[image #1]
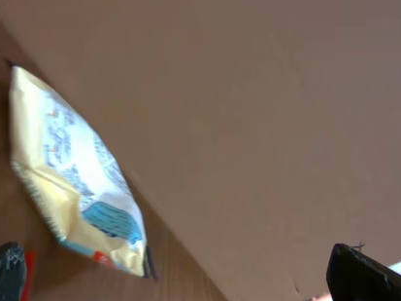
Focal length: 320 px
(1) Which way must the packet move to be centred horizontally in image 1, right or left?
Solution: right
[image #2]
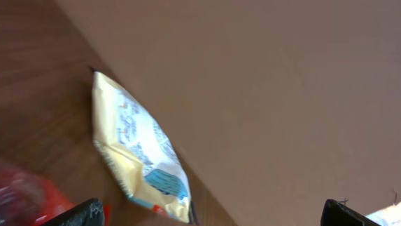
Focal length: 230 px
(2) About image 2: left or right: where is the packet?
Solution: left
